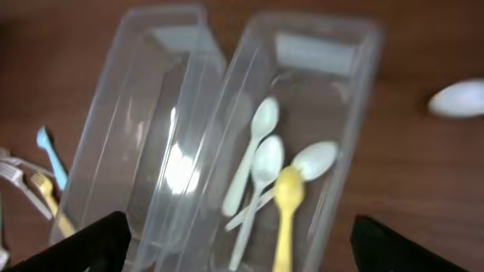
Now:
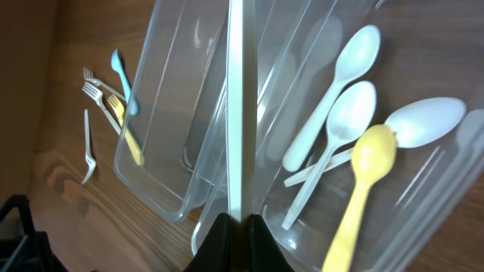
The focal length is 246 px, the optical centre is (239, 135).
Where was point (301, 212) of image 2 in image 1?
[244, 251]
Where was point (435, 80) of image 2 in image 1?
[317, 131]
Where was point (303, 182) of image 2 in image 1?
[241, 223]
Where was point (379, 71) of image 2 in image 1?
[281, 128]
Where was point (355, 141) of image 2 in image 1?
[274, 181]
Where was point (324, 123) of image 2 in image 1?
[250, 171]
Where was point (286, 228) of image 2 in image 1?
[234, 269]
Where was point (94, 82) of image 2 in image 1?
[13, 161]
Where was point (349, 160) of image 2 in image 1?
[273, 197]
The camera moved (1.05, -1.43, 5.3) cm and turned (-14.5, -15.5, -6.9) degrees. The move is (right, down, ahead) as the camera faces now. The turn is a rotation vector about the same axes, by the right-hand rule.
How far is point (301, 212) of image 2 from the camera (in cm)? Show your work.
Same point in image 1: (244, 251)
Lens distortion: small
Corrected for the turn = (244, 251) rotated by (14.5, 15.5, 6.9) degrees = (300, 188)
Disparity in y = 188 - 212 = -24 px
Pixels from centre = 188 - 135 = 53 px
Depth = (focal length * move down - pixels from centre * move ahead) / disparity = (246 * (-1.43) - 53 * 5.3) / (-24) = (-351.78 - 280.9) / (-24) = -632.68 / (-24) = 26.4 cm
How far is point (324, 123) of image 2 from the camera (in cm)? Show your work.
Same point in image 1: (250, 171)
Lens distortion: small
Corrected for the turn = (250, 171) rotated by (14.5, 15.5, 6.9) degrees = (318, 114)
Disparity in y = 114 - 123 = -9 px, too small to triangulate
Depth ~ 25.6 cm
